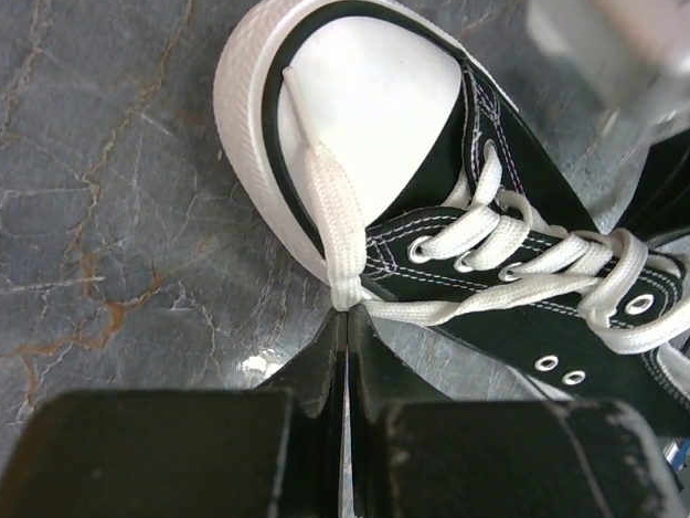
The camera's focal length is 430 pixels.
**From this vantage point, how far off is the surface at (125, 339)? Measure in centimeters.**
The depth is 13.8 centimetres.

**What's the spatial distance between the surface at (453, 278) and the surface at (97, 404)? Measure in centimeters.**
I'd say 11.1 centimetres.

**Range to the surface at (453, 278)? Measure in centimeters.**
Its depth is about 13.2 centimetres.

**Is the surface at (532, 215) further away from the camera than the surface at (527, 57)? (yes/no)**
no

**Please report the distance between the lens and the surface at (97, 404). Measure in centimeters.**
It's roughly 3.4 centimetres from the lens.

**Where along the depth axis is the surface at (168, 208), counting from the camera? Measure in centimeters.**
Around 13.6 centimetres.

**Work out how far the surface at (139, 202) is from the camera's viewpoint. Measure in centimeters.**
About 13.2 centimetres.

